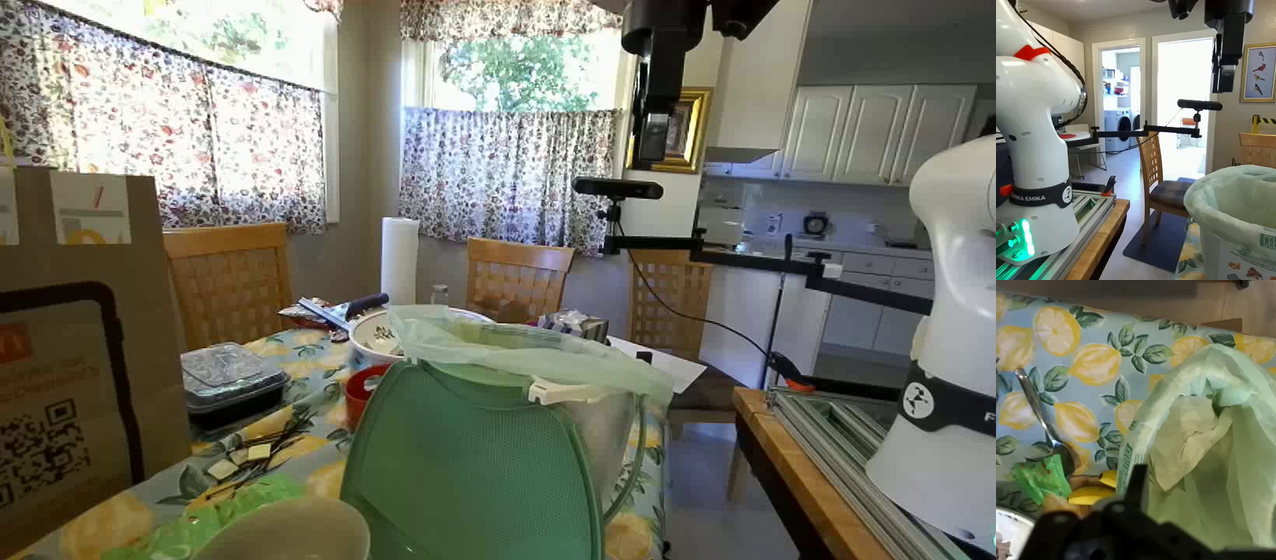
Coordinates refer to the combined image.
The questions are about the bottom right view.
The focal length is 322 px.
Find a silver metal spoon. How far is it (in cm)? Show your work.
Pixel: (1037, 404)
Opposite edges: (1018, 368), (1073, 471)
Size in pixels = √((1073 - 1018)² + (471 - 368)²) = 117 px
Actual size ≈ 20.2 cm
Distance = focal length × actual size / size in pixels = 322 × 20.2 / 117 = 55.6 cm
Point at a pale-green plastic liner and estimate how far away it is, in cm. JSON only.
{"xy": [1271, 473], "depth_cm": 39.0}
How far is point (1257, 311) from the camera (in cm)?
129.9
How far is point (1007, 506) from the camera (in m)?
0.636
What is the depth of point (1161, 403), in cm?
36.3
